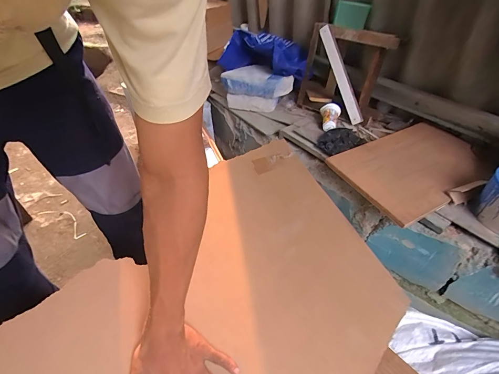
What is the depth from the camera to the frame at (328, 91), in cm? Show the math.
Edge pixels: (386, 33), (365, 122)
True span parallel to the image plane ≈ 33.6 cm
Span in pixels = √((386 − 365)² + (122 − 33)²) = 91 px
Focal length ≈ 290 px
Depth = focal length × true span / span in pixels = 290 × 33.6 / 91 = 107.1 cm
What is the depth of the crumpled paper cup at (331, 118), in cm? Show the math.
Edge pixels: (329, 102), (329, 130)
True span parallel to the image plane ≈ 10.0 cm
Span in pixels = 130 − 102 = 28 px
Depth = focal length × true span / span in pixels = 290 × 10.0 / 28 = 103.6 cm
